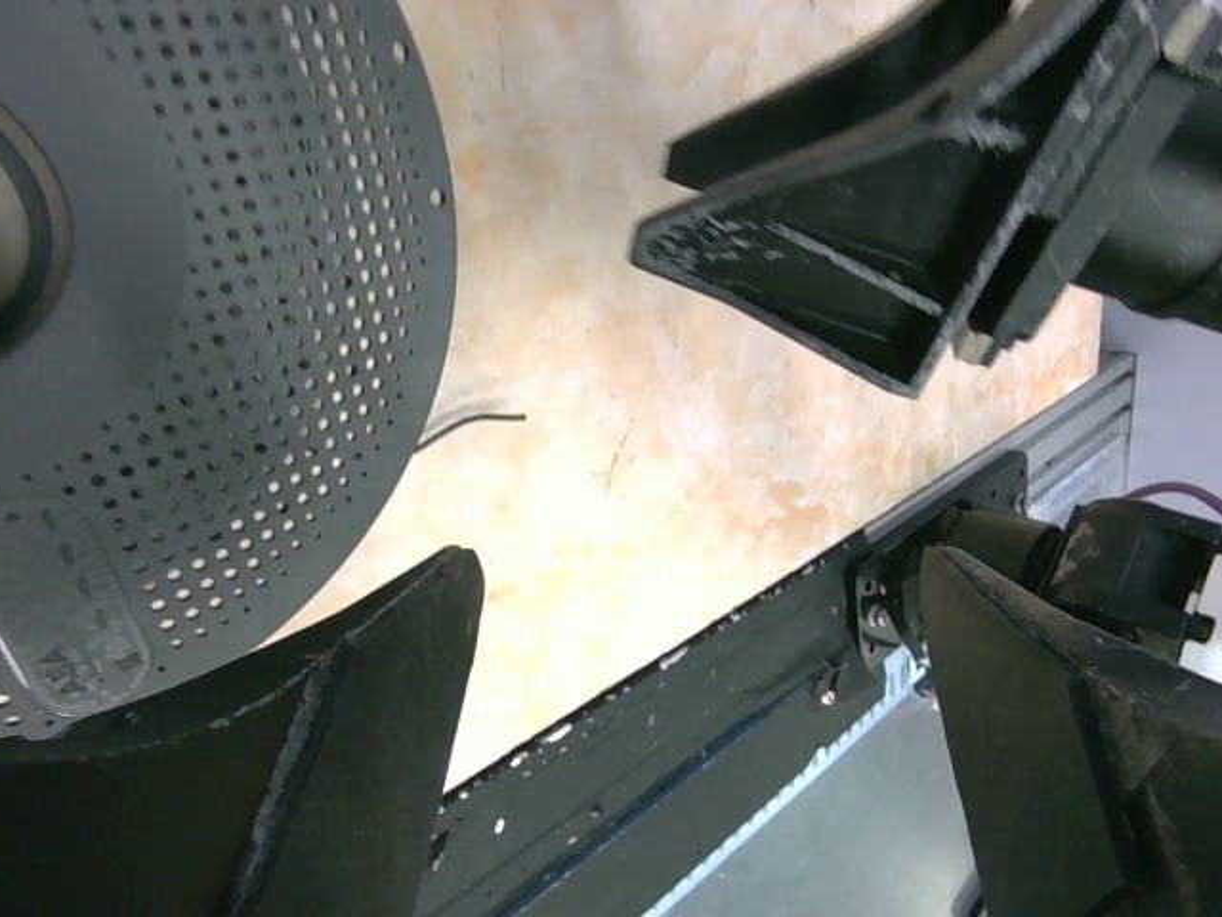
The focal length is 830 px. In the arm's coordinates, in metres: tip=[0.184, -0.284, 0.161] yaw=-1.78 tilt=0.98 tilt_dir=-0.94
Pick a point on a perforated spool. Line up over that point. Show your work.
Perforated spool: pixel (88, 574)
Spot straight below the gripper: (473, 489)
Error right in the image ≈ -0.079 m
Error up in the image ≈ -0.003 m
Image right, in the arm's axes = (cos(yaw), sin(yaw)) = (cos(-1.78), sin(-1.78)) = (-0.208, -0.978)
Image up, in the arm's axes = (-sin(yaw), cos(yaw)) = (0.978, -0.208)
Move = error right × image right + error up × image up = -0.079 × (-0.208, -0.978) + (-0.003) × (0.978, -0.208) = (0.013, 0.078) m
Target = tip + move = (0.184, -0.284) + (0.013, 0.078) = (0.197, -0.206) m
Distance to move = √(0.013² + 0.078²) = 0.079 m
Lined up before moving (within 0.02 m)? 0.079 ≥ 0.02, so no
